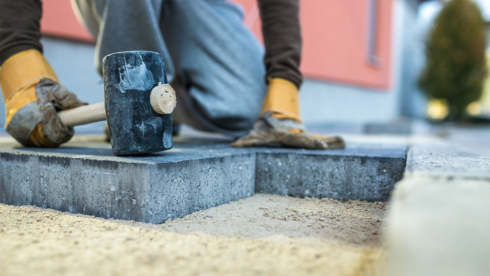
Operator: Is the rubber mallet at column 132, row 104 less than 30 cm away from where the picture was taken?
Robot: Nope
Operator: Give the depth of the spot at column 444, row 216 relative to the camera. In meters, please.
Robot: 0.407
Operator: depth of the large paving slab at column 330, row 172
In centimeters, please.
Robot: 66.6
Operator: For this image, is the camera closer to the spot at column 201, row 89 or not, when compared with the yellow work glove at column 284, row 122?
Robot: Nope
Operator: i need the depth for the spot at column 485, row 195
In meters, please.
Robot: 0.411
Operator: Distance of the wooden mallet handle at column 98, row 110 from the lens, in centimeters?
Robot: 61.0
